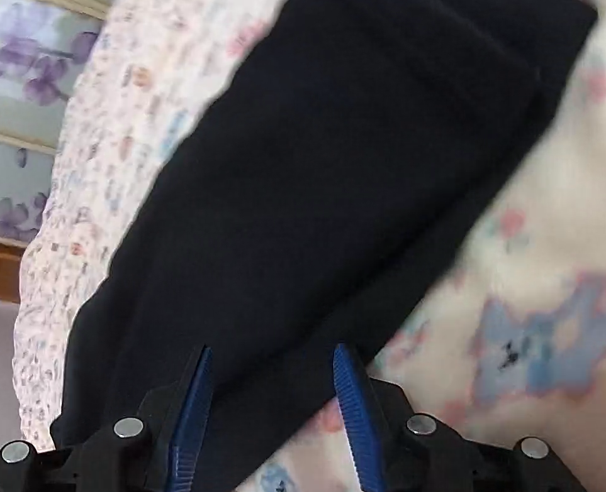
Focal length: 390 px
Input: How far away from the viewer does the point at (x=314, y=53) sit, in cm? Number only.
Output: 15.6
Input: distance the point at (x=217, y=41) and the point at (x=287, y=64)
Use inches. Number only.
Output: 5.5
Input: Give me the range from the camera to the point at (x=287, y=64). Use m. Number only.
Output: 0.168
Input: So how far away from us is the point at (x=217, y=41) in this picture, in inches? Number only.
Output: 10.6
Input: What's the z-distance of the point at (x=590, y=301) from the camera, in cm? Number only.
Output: 7.0
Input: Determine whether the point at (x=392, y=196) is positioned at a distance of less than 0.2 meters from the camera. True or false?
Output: true
